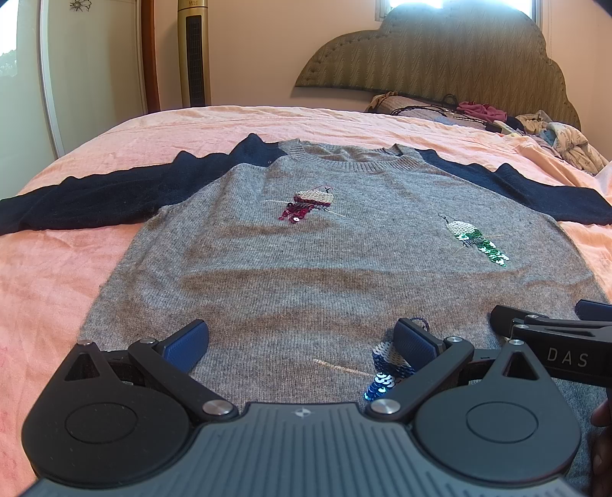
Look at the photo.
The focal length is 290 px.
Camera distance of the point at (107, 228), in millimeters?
~209 mm

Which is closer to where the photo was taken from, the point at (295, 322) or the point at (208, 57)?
The point at (295, 322)

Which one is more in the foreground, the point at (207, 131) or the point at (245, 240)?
The point at (245, 240)

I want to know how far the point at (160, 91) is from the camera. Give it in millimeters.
~1163 mm

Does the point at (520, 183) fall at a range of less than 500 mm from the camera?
Yes

